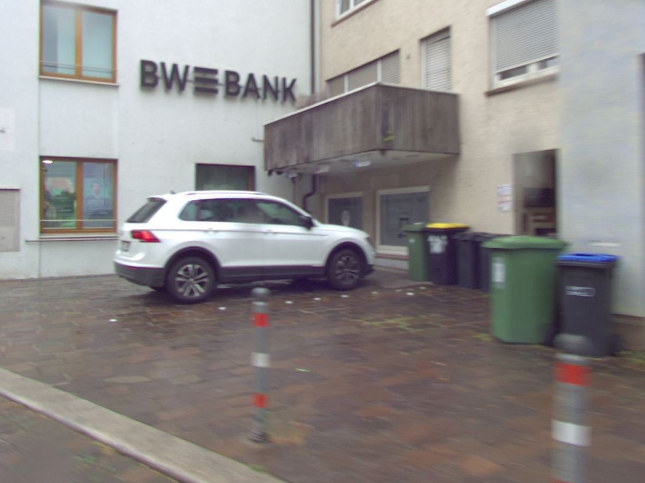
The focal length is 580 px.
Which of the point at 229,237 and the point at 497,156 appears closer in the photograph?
the point at 229,237

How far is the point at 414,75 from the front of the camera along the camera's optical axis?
38.7 feet

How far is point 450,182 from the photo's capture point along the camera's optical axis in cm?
1099

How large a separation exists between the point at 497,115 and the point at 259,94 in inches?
261

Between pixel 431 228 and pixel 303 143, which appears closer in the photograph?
pixel 431 228

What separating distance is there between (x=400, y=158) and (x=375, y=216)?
7.49 ft

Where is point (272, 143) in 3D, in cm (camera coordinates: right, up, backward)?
(-118, 224, -1349)

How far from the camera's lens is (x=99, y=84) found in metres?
12.6

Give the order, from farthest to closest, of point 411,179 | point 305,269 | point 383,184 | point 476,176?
point 383,184 → point 411,179 → point 476,176 → point 305,269

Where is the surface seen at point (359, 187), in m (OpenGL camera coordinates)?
(0.87, 1.24, -13.72)

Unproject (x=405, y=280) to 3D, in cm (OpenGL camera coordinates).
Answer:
(156, -69, -1109)

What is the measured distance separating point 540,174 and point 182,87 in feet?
26.4

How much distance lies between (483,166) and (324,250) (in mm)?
3198

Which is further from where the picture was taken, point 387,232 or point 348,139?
point 387,232

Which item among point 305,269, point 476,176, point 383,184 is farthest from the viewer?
point 383,184

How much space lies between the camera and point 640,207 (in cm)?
562

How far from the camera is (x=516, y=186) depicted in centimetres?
970

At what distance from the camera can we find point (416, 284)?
10528mm

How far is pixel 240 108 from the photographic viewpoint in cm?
1420

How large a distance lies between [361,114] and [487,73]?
2.29 metres

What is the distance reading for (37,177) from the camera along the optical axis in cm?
1203

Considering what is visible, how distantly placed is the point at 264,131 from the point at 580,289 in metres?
9.63

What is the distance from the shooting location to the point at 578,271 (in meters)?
5.72
